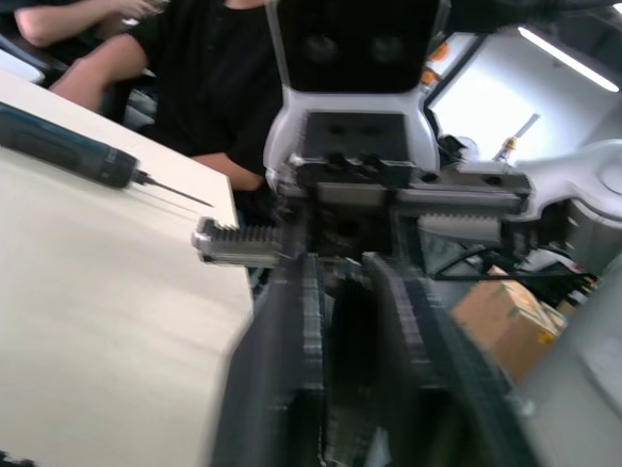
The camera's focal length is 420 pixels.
Tell me how far into the scene the spot at [557, 205] sits, measured from the camera. [cm] Return JSON.

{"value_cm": 28.7}

Quick one: depth of the spot at [398, 189]? [cm] Return JSON.

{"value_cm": 12.8}

Which is further into the scene, the spot at [297, 87] or the spot at [100, 61]? Return JSON.

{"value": "spot at [100, 61]"}

From this vantage point, how far off is the spot at [59, 20]? [cm] Return JSON.

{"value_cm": 104.4}

Work out how far the spot at [616, 145] is from the camera's viewpoint. [cm] Return JSON.

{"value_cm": 26.7}

How far from the spot at [398, 189] is the spot at [100, 61]? [cm] Return JSON.

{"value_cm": 96.0}

How far away from the viewer does the spot at [609, 338] sit? [cm] Return JSON.

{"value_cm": 22.1}

Not the pixel distance, the real one: how far is the spot at [59, 20] from the spot at [609, 338]? [cm] Return JSON.

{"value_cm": 128.0}

